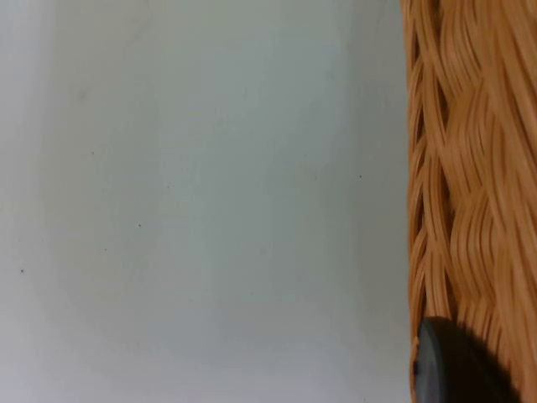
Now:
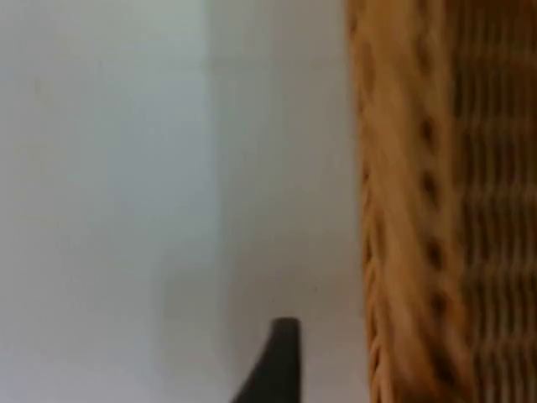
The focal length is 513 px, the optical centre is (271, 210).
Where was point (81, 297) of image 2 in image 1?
out of view
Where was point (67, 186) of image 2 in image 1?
out of view
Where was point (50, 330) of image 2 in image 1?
out of view
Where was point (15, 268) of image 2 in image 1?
out of view
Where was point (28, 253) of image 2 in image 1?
out of view
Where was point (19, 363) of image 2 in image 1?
out of view
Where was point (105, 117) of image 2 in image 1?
out of view
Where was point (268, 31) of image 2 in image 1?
out of view
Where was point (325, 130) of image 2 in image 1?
out of view
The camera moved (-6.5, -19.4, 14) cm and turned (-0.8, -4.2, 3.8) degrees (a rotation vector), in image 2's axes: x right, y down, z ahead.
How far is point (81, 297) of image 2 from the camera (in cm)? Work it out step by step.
In image 1: out of view, so can't triangulate
Depth ≈ 16.4 cm
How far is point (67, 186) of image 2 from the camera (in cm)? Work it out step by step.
In image 1: out of view, so can't triangulate
Depth ≈ 16.7 cm
